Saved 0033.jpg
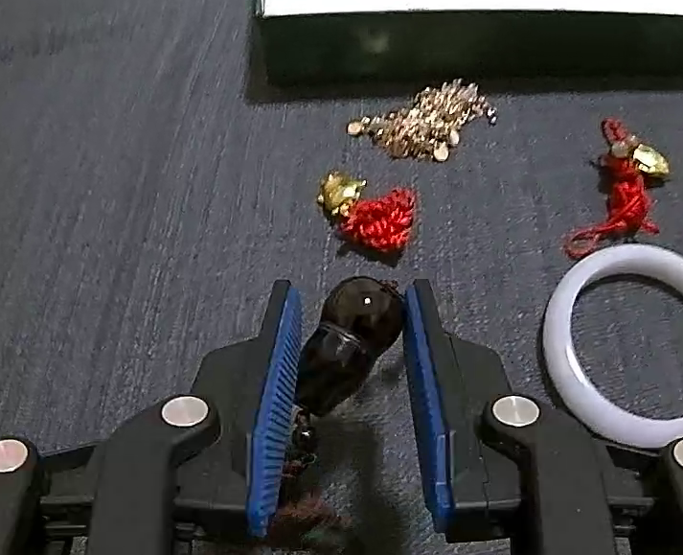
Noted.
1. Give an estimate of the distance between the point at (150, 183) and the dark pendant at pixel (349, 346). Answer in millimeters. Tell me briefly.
About 128 millimeters.
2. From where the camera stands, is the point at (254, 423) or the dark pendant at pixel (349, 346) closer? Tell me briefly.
The point at (254, 423), I think.
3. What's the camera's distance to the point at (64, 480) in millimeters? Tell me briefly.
Maybe 71 millimeters.
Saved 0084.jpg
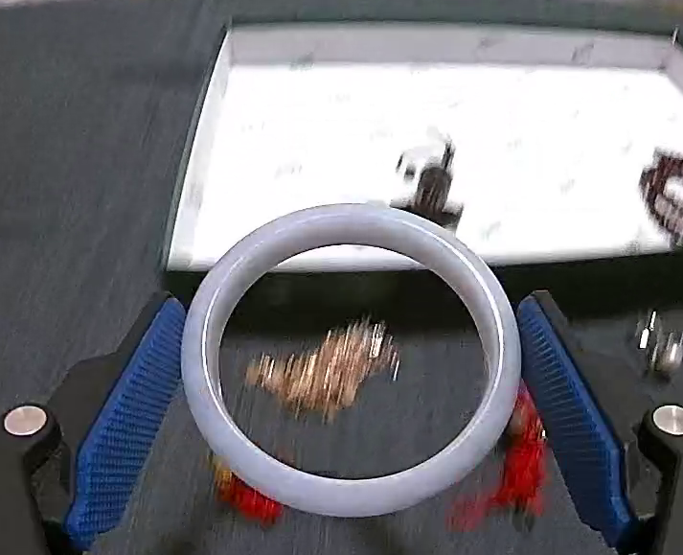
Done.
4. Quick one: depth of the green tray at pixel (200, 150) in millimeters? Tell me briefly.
Maybe 292 millimeters.
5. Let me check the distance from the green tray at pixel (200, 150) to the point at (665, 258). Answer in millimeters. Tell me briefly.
~228 millimeters
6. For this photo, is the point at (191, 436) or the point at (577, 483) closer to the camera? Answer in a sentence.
I'd say the point at (577, 483).
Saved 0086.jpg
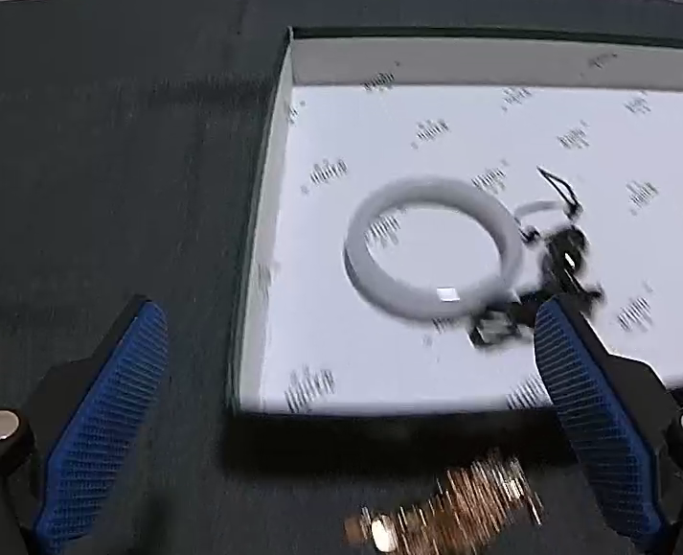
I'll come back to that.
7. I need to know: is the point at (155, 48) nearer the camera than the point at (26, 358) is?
no
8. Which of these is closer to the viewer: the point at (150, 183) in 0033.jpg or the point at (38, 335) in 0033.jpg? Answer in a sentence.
The point at (38, 335) in 0033.jpg is closer to the camera.
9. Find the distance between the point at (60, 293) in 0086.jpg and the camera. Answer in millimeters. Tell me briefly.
Approximately 223 millimeters.
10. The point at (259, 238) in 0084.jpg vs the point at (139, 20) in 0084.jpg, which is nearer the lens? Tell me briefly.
Going with the point at (259, 238) in 0084.jpg.
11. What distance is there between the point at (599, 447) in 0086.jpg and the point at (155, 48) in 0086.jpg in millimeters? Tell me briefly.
Approximately 369 millimeters.
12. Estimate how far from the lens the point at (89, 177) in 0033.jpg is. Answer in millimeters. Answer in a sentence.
Its depth is about 210 millimeters.
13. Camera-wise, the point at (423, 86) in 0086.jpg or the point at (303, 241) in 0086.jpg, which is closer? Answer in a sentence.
The point at (303, 241) in 0086.jpg sits closer.
